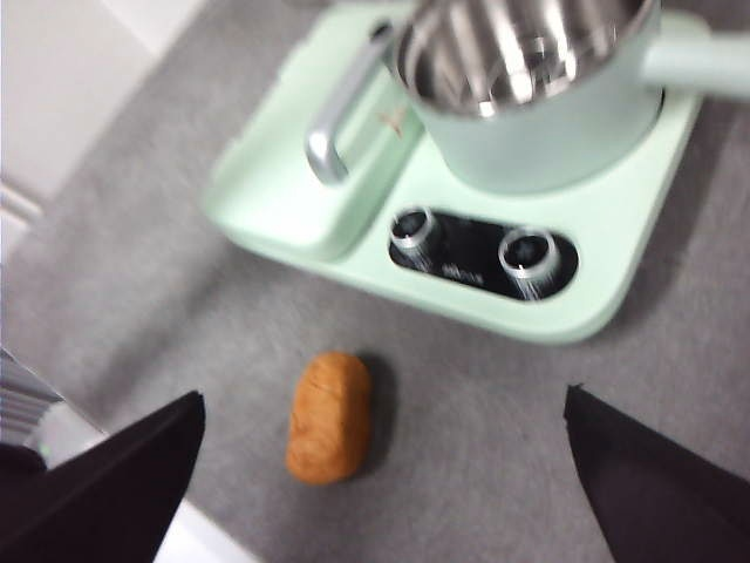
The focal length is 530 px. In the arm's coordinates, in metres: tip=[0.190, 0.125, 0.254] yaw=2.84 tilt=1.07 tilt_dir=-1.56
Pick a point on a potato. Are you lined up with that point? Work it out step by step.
Potato: at (329, 421)
Spot straight below the gripper: (588, 550)
Error right in the image ≈ -0.139 m
Error up in the image ≈ 0.078 m
Image right, in the arm's axes = (cos(yaw), sin(yaw)) = (cos(2.84), sin(2.84)) = (-0.955, 0.297)
Image up, in the arm's axes = (-sin(yaw), cos(yaw)) = (-0.297, -0.955)
Move = error right · image right + error up · image up = -0.139 · (-0.955, 0.297) + 0.078 · (-0.297, -0.955) = (0.110, -0.116) m
New position = tip + move = (0.190, 0.125) + (0.110, -0.116) = (0.300, 0.009) m
Distance to move = √(0.110² + (-0.116)²) = 0.160 m
Lined up (within 0.02 m)? 0.160 ≥ 0.02, so no
